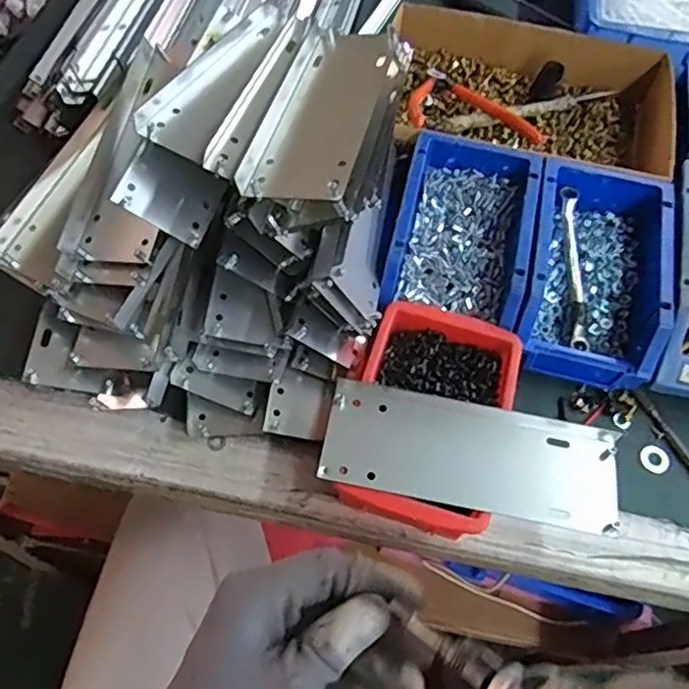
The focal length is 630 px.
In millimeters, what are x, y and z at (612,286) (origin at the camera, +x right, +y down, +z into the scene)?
(208, -45, 485)

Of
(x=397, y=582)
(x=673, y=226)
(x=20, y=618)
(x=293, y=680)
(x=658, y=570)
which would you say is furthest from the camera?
(x=20, y=618)

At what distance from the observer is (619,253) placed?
496 millimetres

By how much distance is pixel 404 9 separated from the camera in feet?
1.989

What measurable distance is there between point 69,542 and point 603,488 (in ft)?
2.160

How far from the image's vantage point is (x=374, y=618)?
11.10 inches

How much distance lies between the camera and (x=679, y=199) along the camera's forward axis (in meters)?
0.479

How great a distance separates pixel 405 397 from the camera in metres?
0.405

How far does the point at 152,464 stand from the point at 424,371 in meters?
0.197

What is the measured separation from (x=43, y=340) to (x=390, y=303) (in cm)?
23.9

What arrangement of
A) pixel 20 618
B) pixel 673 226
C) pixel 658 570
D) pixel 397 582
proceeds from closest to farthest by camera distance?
1. pixel 397 582
2. pixel 658 570
3. pixel 673 226
4. pixel 20 618

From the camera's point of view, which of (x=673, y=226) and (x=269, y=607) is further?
(x=673, y=226)

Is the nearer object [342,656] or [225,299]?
[342,656]

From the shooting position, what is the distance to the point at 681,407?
48.0cm

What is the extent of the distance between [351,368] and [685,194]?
0.951 feet

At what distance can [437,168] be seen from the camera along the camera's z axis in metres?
0.521

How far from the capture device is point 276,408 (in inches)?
17.39

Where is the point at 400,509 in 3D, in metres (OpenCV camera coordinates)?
(0.034, 0.098, 0.373)

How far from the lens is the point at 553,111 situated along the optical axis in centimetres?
60.1

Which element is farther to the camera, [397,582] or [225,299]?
[225,299]

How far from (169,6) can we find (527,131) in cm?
34.7

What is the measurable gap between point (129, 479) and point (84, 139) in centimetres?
24.6

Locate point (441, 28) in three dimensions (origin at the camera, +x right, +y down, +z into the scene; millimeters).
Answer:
(95, -309, 613)
